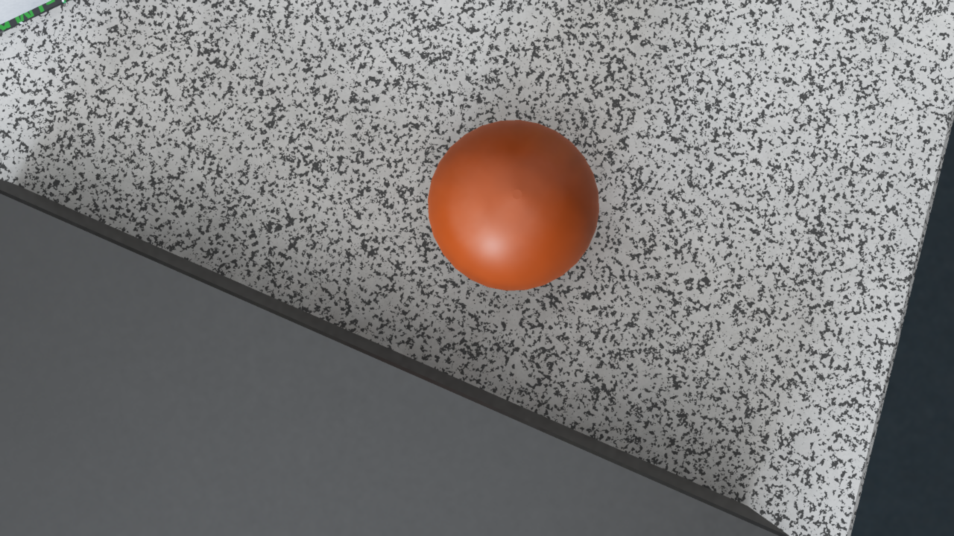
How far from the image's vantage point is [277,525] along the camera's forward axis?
0.703 ft

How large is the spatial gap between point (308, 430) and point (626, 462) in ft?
0.264

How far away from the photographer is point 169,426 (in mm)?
216

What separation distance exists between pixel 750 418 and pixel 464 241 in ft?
0.338

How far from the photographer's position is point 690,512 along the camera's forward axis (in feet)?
0.704

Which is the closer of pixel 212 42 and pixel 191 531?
pixel 191 531

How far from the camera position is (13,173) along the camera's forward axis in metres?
0.257

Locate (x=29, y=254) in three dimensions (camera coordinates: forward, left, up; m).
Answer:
(0.218, 0.112, 0.003)

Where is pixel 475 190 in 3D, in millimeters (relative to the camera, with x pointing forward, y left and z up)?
(213, 0, 19)

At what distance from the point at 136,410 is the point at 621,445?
5.23 inches

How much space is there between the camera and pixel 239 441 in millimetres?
215

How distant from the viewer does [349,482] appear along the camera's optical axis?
0.215 m

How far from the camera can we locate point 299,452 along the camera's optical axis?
0.706 feet

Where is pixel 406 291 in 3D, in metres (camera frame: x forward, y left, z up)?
(0.255, 0.021, -0.007)

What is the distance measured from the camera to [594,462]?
21.5 centimetres

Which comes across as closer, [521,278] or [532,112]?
[521,278]

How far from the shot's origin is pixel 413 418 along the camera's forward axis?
8.49 inches

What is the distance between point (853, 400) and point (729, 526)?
0.219 feet

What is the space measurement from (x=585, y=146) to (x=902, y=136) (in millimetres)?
94
